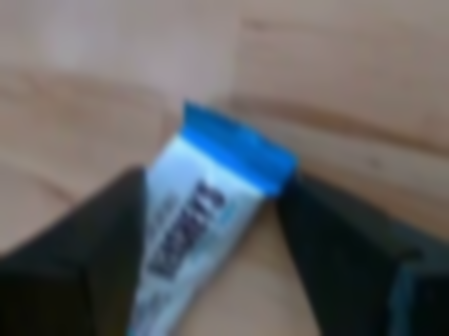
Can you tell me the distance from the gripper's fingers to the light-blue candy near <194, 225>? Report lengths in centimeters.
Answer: 1.5 centimetres
